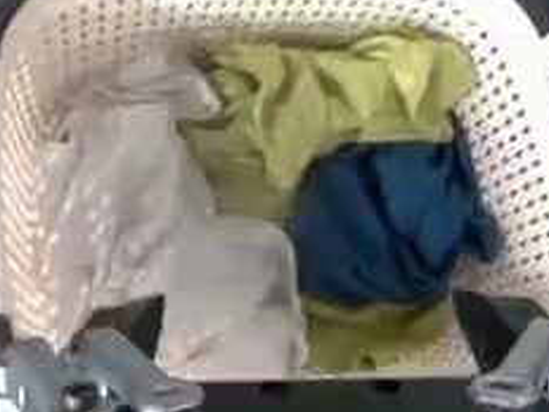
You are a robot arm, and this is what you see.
Work out how far pixel (x=55, y=285) is from the basket at (x=10, y=162).
Answer: 10.0 cm
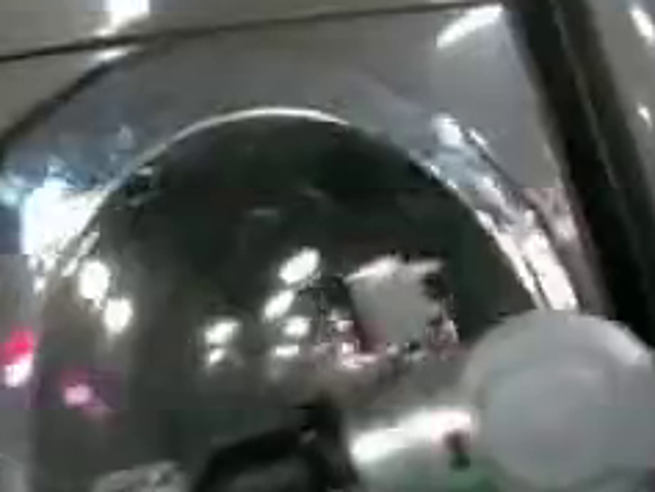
Work out how far the dryer door at (x=205, y=286) is from pixel (x=637, y=84).
Answer: 43.8 cm
